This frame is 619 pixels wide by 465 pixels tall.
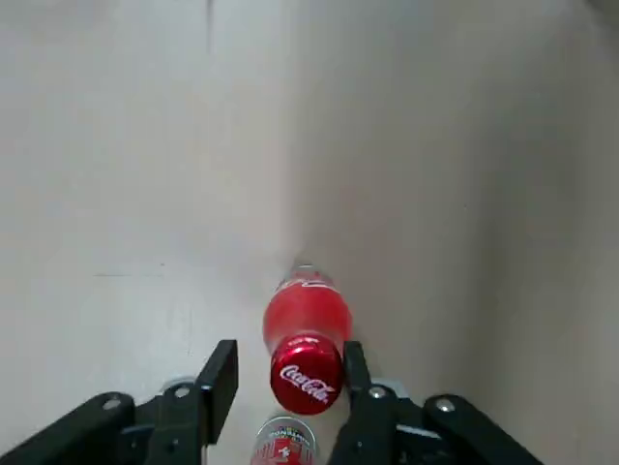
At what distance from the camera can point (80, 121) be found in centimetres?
32.2

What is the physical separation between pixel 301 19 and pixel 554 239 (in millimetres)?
289

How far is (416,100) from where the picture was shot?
32.1 centimetres

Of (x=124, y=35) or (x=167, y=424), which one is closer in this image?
(x=167, y=424)

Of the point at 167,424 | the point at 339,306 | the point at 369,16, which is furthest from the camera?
the point at 369,16

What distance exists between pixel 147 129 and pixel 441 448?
32.2 cm

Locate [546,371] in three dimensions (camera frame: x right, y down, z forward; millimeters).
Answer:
(206, 117, 324)

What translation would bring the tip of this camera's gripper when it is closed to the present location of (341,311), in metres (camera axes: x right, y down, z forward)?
(0.023, -0.014, 0.030)

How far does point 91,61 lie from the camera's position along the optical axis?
12.63 inches

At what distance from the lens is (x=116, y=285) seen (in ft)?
1.06

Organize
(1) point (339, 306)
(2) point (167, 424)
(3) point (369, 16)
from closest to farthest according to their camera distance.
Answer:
1. (2) point (167, 424)
2. (1) point (339, 306)
3. (3) point (369, 16)

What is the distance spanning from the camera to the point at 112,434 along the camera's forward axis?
0.10 metres

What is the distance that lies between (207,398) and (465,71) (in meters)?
0.33

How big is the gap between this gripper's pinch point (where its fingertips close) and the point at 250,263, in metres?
0.17

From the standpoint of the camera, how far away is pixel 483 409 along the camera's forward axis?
325 mm

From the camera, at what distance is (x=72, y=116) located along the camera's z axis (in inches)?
12.66

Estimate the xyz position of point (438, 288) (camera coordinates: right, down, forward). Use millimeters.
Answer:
(110, 43, 323)

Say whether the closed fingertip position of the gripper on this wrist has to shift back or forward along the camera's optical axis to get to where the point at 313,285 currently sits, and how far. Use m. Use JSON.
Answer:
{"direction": "forward", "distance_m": 0.039}

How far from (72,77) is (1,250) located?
163mm

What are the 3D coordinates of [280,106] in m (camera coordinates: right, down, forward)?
(-0.026, -0.113, 0.321)

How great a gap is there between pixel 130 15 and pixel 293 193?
8.17 inches

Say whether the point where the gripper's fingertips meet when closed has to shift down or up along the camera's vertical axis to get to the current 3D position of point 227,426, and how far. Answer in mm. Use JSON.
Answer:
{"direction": "down", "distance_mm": 115}

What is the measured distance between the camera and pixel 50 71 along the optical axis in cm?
32.1

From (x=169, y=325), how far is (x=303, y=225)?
145 mm

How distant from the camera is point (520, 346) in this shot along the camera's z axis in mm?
324

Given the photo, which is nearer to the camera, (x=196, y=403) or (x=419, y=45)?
(x=196, y=403)
